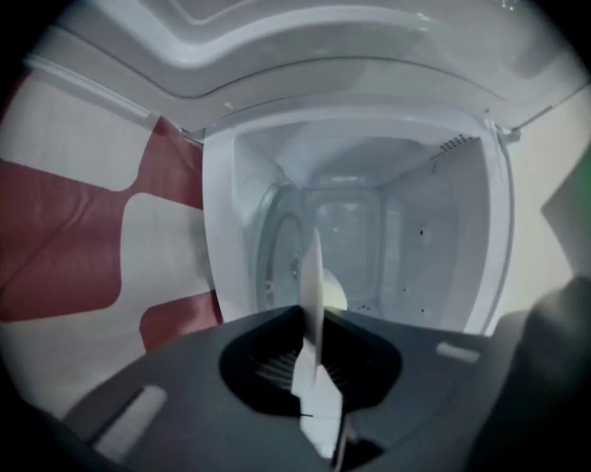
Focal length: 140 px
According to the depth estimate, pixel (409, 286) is 199 millimetres from the camera.
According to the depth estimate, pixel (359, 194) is 305 millimetres from the camera.
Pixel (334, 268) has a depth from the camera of 348 millimetres.
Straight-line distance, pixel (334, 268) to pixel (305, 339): 267 millimetres.
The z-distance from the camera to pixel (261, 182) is 125 millimetres.
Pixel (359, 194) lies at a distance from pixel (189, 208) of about 316 millimetres.
